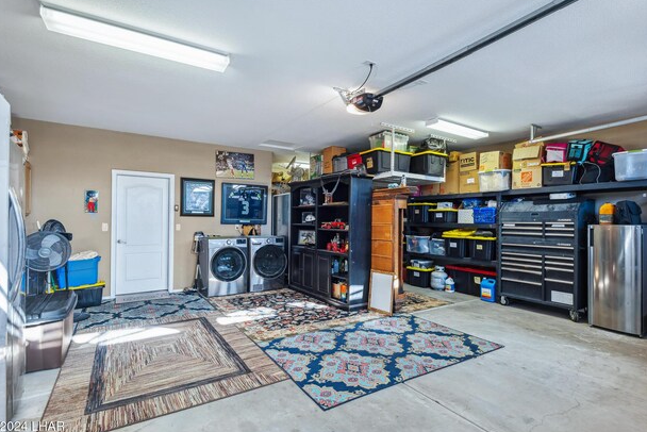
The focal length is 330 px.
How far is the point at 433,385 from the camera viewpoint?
2.57 m

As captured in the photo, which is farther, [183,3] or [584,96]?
[584,96]

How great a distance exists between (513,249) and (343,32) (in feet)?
13.7

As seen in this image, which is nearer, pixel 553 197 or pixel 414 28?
pixel 414 28

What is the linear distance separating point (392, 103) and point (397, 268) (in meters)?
2.24

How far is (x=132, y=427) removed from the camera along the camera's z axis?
2061mm

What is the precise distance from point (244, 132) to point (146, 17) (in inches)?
119

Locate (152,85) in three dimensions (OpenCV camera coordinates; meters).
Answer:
(-1.84, -1.40, 3.60)

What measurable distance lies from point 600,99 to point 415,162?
98.2 inches

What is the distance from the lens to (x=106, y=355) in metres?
3.10

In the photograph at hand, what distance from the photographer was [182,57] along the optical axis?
2.86m

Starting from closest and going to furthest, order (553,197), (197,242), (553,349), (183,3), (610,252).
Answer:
(183,3), (553,349), (610,252), (553,197), (197,242)

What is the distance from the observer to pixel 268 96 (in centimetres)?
390

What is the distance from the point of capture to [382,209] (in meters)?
4.74

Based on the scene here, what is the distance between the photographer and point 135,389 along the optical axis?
2505 millimetres

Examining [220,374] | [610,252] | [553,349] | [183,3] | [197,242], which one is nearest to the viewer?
[183,3]

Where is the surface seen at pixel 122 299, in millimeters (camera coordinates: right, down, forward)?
(-3170, 1325, 5253)

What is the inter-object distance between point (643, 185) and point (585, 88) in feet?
4.74

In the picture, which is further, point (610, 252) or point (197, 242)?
point (197, 242)

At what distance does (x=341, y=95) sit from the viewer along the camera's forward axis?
374 centimetres

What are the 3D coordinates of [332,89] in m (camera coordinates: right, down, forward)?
(0.10, -1.40, 3.69)

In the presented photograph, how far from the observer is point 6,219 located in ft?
6.11

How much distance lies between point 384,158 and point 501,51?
252cm
